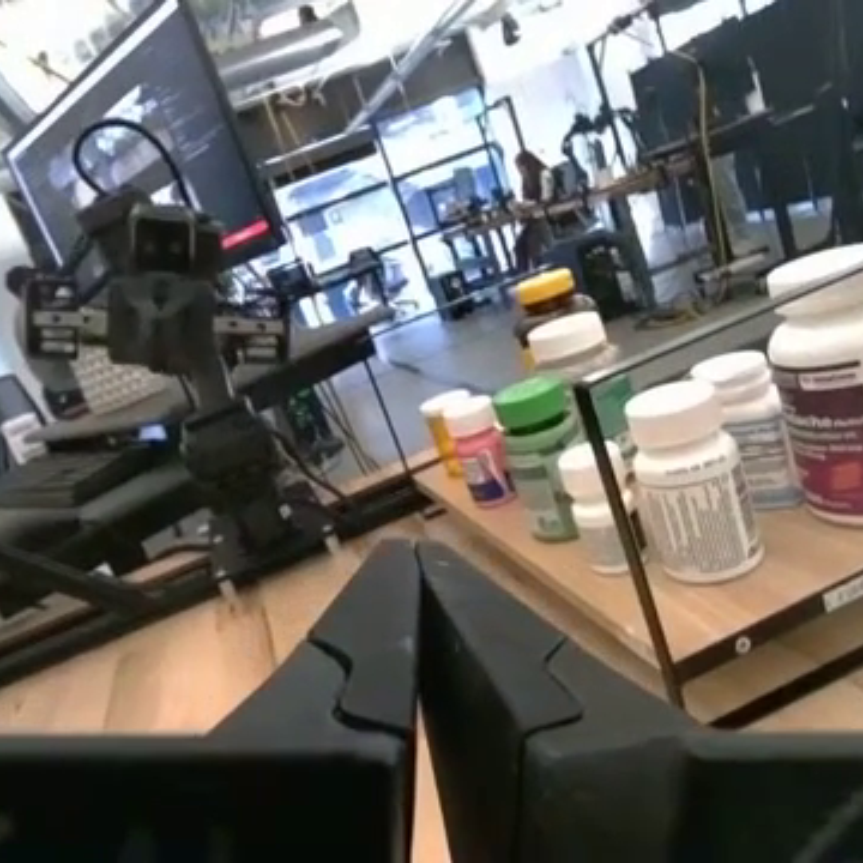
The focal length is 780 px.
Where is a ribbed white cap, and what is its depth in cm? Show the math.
Location: (674, 411)
Edge pixels: (628, 426), (718, 403)
Size in pixels = √((718 − 628)² + (426 − 403)²) = 93 px
Real size ≈ 4.4 cm
Depth = focal length × real size / size in pixels = 780 × 4.4 / 93 = 36.9 cm
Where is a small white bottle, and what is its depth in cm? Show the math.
Location: (696, 502)
Edge pixels: (664, 384), (715, 582)
Size in pixels = √((715 − 664)² + (582 − 384)²) = 204 px
Real size ≈ 10.1 cm
Depth = focal length × real size / size in pixels = 780 × 10.1 / 204 = 38.6 cm
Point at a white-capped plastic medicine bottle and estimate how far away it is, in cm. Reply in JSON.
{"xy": [849, 336], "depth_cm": 35.4}
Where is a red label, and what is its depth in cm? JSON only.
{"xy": [835, 439], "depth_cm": 37.1}
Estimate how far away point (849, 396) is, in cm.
35.9
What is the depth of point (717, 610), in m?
0.365
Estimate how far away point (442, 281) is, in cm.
522.8
